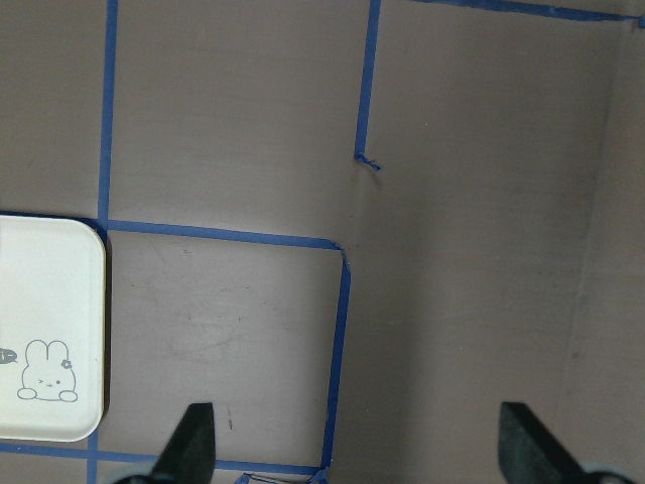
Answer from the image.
Prompt: depth from camera for the point at (56, 118)
Reply in plain English.
Response: The z-distance from the camera to the point at (56, 118) is 44.0 centimeters.

Prompt: What's the spatial distance between the point at (194, 268) and the point at (312, 92)? Reply in plain English.
Response: The vector from the point at (194, 268) to the point at (312, 92) has a length of 20.6 centimeters.

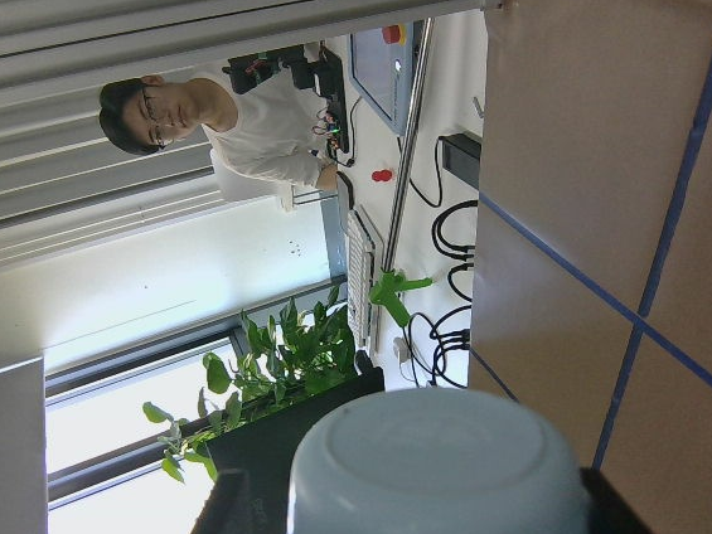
Prompt: depth from camera for the point at (499, 304)
Reply in plain English.
Response: The z-distance from the camera to the point at (499, 304) is 68.8 centimeters.

Prompt: What's the spatial distance between the point at (633, 329) and the point at (96, 53)? Reply in plain English.
Response: The vector from the point at (633, 329) to the point at (96, 53) has a length of 46.2 centimeters.

